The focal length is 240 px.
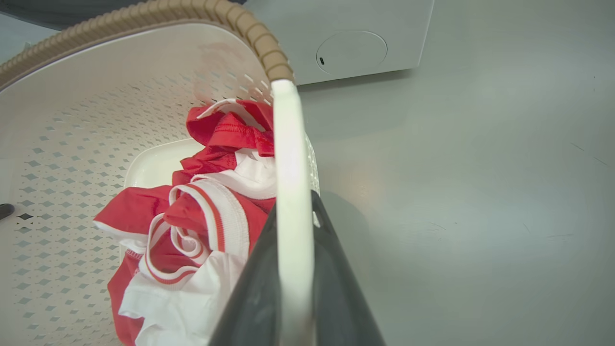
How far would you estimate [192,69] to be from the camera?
188 millimetres

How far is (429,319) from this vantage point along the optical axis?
0.816 ft

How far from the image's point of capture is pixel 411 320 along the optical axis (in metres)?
0.25

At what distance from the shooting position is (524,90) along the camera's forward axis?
26.1 cm
